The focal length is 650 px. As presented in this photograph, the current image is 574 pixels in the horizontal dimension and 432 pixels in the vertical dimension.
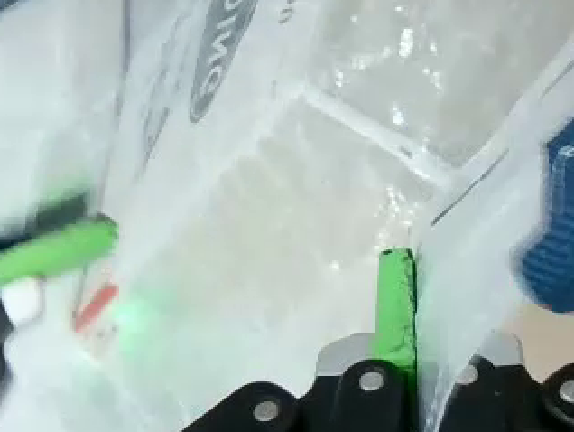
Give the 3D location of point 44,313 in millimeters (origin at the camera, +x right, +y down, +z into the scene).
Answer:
(-65, 27, 166)

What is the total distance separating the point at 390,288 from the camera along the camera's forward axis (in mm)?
129

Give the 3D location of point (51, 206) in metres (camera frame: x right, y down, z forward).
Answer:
(-0.066, -0.001, 0.175)

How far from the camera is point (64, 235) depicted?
0.17 meters

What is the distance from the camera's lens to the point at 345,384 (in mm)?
103

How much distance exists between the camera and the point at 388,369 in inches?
4.14

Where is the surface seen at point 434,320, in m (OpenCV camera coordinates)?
(0.026, 0.019, 0.113)

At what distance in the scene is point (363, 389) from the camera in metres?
0.10

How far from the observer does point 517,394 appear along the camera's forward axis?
0.318 feet

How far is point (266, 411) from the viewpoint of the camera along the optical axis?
0.10m

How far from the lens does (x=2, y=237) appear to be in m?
0.16

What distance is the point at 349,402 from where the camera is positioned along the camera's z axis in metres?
0.10
